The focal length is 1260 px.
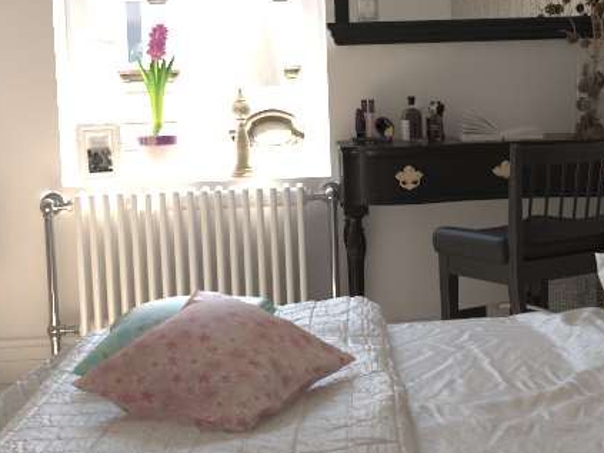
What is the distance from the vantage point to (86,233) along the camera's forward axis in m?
4.48

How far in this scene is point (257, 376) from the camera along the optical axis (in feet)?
7.01

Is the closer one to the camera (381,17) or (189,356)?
(189,356)

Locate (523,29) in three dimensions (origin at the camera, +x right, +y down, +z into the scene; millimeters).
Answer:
(791, -705, 4441)

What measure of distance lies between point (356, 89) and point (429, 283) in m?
0.76

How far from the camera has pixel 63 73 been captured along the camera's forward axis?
462 cm

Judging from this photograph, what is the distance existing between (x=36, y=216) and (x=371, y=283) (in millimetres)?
1219

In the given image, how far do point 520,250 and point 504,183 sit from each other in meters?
0.66

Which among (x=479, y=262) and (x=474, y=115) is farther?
(x=474, y=115)

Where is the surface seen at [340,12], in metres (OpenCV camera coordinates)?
(0.14, -0.76, 4.46)

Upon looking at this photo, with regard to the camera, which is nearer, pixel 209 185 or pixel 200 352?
pixel 200 352

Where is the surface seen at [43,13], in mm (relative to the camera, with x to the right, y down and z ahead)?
(-901, -746, 4458)

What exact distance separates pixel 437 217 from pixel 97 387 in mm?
2518

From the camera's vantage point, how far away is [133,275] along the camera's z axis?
4.58 m

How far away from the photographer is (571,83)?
14.8 ft

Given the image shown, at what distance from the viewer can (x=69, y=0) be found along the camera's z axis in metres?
4.72

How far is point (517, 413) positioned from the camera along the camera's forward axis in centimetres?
219

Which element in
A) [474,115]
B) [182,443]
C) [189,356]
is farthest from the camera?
[474,115]

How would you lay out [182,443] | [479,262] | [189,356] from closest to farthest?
[182,443] < [189,356] < [479,262]

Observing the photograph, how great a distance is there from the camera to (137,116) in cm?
476

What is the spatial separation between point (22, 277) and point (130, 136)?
0.66 meters

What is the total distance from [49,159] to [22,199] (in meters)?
0.17

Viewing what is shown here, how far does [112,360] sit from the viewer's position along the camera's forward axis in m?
2.24
